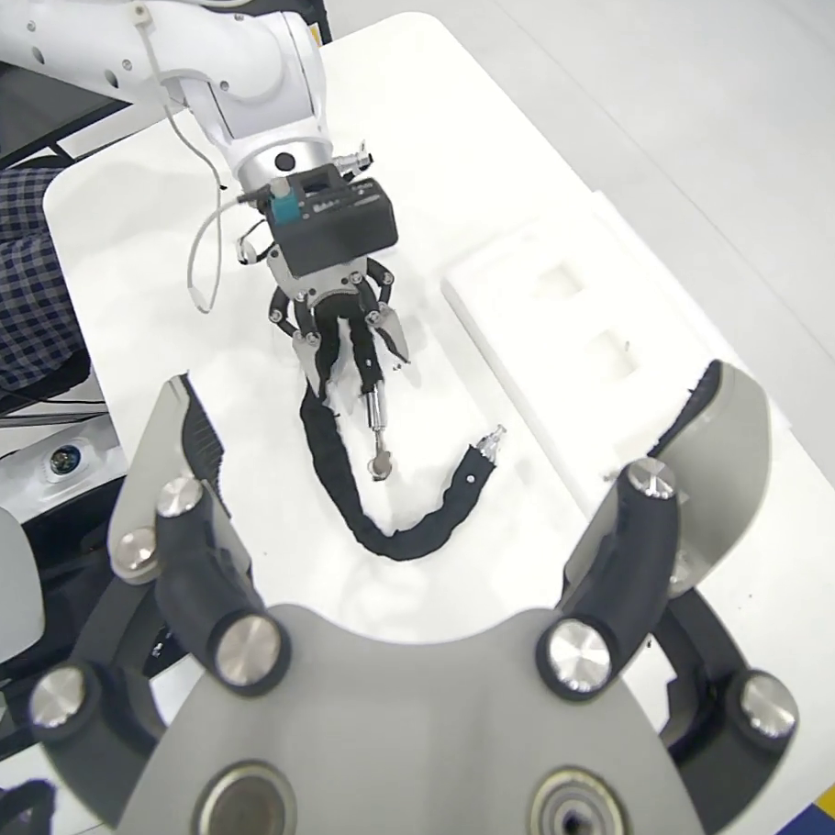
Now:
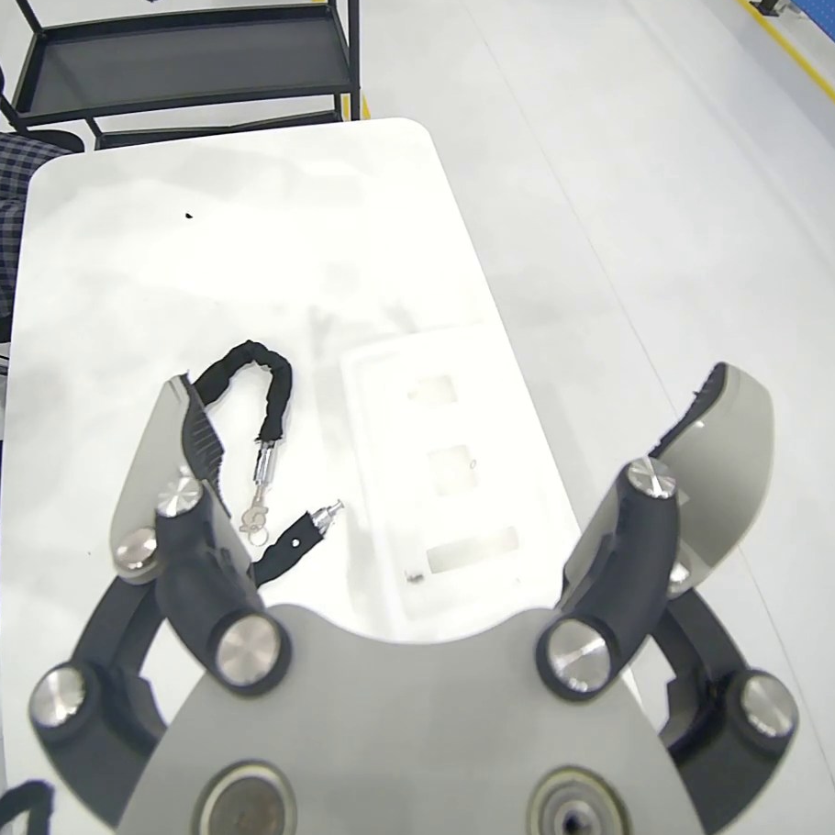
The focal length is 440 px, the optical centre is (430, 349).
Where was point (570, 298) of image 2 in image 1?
[603, 178]
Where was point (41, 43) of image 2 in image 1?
out of view
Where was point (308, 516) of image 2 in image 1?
[473, 448]
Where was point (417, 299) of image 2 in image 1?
[496, 198]
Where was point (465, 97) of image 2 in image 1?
[425, 0]
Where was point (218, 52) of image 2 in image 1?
hidden
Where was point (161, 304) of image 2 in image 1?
[233, 285]
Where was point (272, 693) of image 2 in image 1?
on the gripper
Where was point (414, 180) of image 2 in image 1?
[442, 74]
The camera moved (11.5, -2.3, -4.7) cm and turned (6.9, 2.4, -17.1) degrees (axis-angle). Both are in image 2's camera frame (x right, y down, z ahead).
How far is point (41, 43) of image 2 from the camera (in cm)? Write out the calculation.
Match in image 1: out of view, so can't triangulate
Depth ≈ 102.1 cm
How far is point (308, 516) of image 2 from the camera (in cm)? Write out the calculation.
Match in image 1: (473, 448)
Lens distortion: small
Without the rotation = (473, 448) rotated by (-6.9, -2.4, 17.1) degrees = (416, 510)
Parallax in x = 416 − 308 = 108 px
Pixels from centre = 416 − 430 = -14 px
Depth = (focal length × move right − pixels from centre × move ahead) ÷ parallax = (440 × 11.5 − (-14) × (-4.7)) ÷ 108 = (5060 − 65.8) ÷ 108 = 4994.2 ÷ 108 = 46.2 cm
